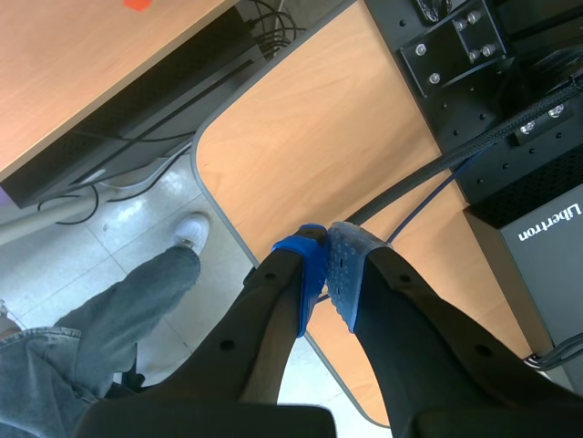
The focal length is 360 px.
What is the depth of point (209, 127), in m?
0.373
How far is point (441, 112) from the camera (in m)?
0.366
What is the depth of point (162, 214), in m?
1.194
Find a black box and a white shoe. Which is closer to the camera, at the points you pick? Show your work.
Black box: pixel (526, 227), depth ≈ 32.6 cm
White shoe: pixel (191, 234), depth ≈ 111.7 cm
Depths: 32.6 < 111.7
Answer: black box
